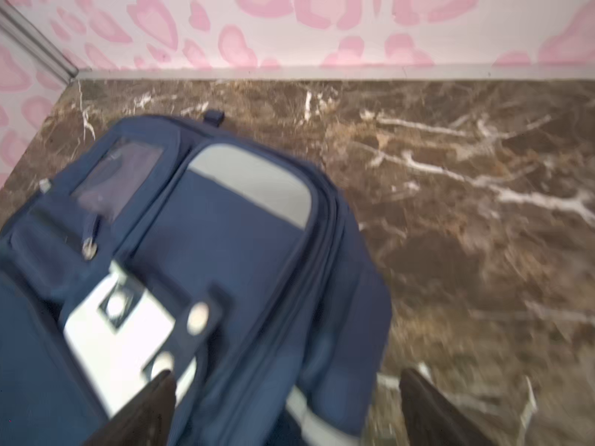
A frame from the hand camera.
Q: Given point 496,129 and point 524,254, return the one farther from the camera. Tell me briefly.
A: Point 496,129, I'd say.
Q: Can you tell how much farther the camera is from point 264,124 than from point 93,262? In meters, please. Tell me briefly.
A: 0.119 m.
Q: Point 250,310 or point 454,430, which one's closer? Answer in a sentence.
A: Pretty sure it's point 454,430.
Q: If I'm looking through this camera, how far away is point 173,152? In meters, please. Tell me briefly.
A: About 0.218 m.
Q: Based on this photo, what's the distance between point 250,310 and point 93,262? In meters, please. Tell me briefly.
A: Around 0.138 m.
